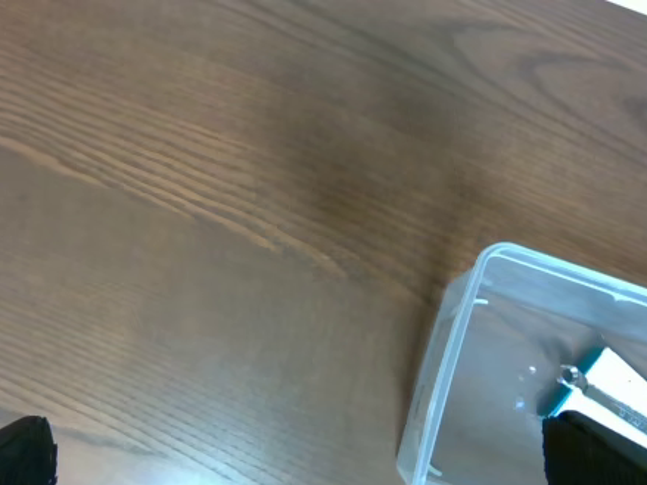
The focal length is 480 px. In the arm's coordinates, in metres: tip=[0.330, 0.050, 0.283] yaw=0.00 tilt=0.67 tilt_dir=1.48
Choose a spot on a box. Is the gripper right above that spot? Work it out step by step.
Box: at (534, 308)
Spot straight below the gripper: (285, 383)
Gap right in the image ≈ 0.207 m
Gap up in the image ≈ 0.063 m
Image right, in the arm's axes = (cos(yaw), sin(yaw)) = (cos(0.00), sin(0.00)) = (1.000, 0.000)
Image up, in the arm's axes = (-sin(yaw), cos(yaw)) = (0.000, 1.000)
Move = gap right × image right + gap up × image up = 0.207 × (1.000, 0.000) + 0.063 × (0.000, 1.000) = (0.207, 0.063) m
New position = tip + move = (0.330, 0.050) + (0.207, 0.063) = (0.537, 0.113) m
Distance to move = √(0.207² + 0.063²) = 0.216 m
Lined up (within 0.02 m)? 0.216 ≥ 0.02, so no
